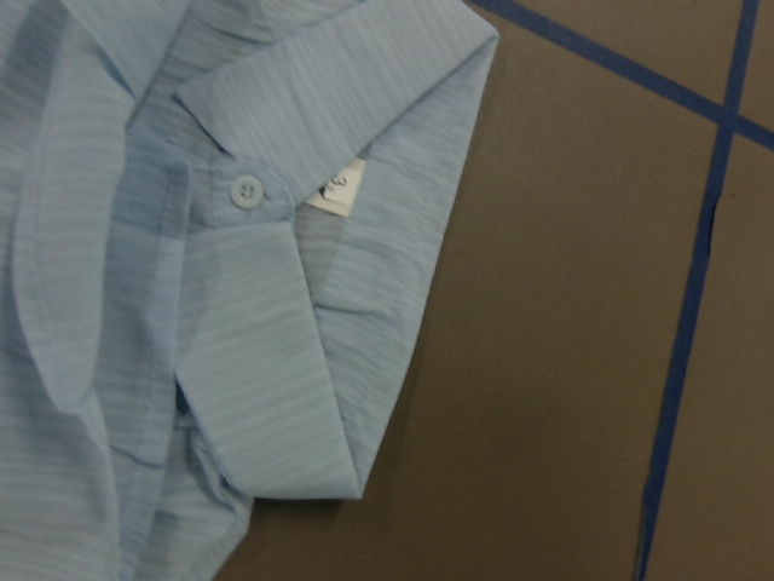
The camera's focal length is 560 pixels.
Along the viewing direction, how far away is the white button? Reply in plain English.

The camera is 21.4 centimetres from the white button.

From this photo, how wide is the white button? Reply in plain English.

Best guess: 1.2 centimetres.

